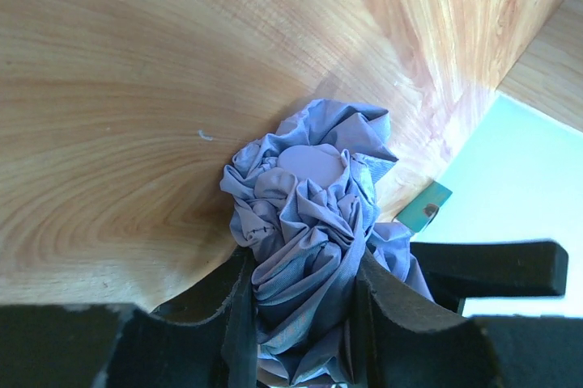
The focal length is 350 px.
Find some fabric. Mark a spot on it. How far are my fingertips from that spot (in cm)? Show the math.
Where the fingertips would meet: pixel (304, 238), depth ~ 14.9 cm
Fabric: pixel (308, 228), depth ~ 10.6 cm
Forward = object depth - fingertip depth = 10.6 - 14.9 = -4.3 cm
Right of the fingertips ~ 0.1 cm
Down from the fingertips ~ -0.8 cm
Total distance = sqrt(forward**2 + right**2 + down**2) = sqrt((-4.3)**2 + 0.1**2 + (-0.8)**2) = 4.4 cm
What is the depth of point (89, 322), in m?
0.033
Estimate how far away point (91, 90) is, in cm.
6.5
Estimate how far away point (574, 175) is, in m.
0.630
